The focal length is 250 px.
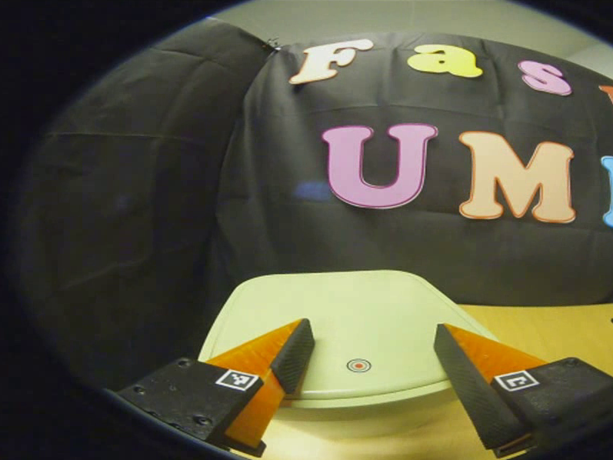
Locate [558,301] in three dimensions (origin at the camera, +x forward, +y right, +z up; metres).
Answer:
(0.400, 0.735, -0.252)

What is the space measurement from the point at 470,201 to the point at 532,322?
1.440ft

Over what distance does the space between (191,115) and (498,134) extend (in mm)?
847

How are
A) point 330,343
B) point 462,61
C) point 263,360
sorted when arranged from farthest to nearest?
1. point 462,61
2. point 330,343
3. point 263,360

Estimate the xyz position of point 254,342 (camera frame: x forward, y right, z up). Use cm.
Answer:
(12.2, -3.3, -7.0)

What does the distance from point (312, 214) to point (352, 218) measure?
13.2 centimetres

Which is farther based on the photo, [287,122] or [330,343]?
[287,122]

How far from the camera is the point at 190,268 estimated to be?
678 millimetres

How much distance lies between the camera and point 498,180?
17.72 inches

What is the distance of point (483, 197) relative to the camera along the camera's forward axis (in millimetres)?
482

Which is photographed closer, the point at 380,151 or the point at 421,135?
the point at 421,135

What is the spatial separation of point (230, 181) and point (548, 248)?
1.010m

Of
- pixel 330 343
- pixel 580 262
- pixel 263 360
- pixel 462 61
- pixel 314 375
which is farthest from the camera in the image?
pixel 462 61

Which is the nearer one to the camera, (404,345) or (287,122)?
(404,345)

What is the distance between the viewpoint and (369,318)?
7.17 inches

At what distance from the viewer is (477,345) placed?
8.7cm

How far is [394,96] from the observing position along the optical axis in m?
0.555

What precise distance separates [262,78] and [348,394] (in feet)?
3.399

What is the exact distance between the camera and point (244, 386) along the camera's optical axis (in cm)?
7.2

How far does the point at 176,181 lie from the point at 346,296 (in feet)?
1.952

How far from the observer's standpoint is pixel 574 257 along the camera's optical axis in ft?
1.145

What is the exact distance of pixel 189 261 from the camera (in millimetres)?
677

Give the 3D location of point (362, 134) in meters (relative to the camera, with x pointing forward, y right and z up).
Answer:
(0.611, 0.139, 0.302)
